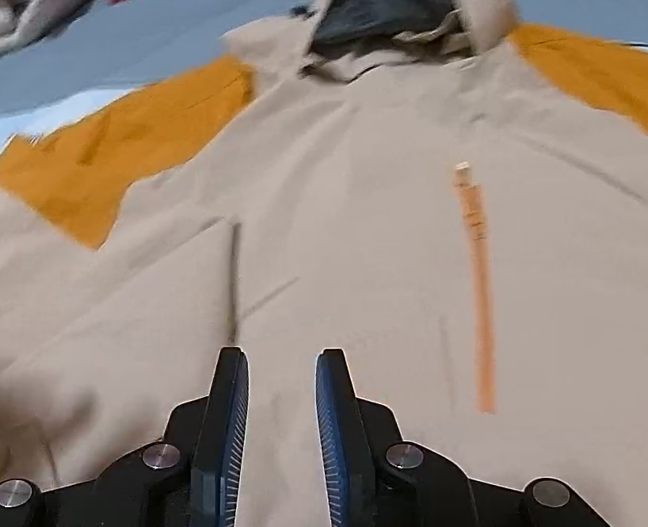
Query: I wonder if point <43, 325> is further away from the camera than point <222, 142>. True or false?
Result: False.
Query: Any idea how far point <638, 122> is from point <436, 61> in m?
Result: Roughly 0.166 m.
Query: how far is point <66, 480> from point <136, 405> in real life
In m, please.
Result: Roughly 0.062 m.
Query: Camera-to-point <200, 216> range in m?
Result: Roughly 0.316 m.
Query: Does point <436, 61> appear closer to the camera than point <136, 405> in this picture? True or false?
Result: False.
Query: From this vantage point, how far off is point <638, 122> in m?
Result: Roughly 0.287 m.
Query: So how far away from us is point <66, 480> in this picture in m?
Result: Roughly 0.227 m.
Query: Distance of point <200, 216> relative to point <222, 142> in m?
Result: Roughly 0.064 m.
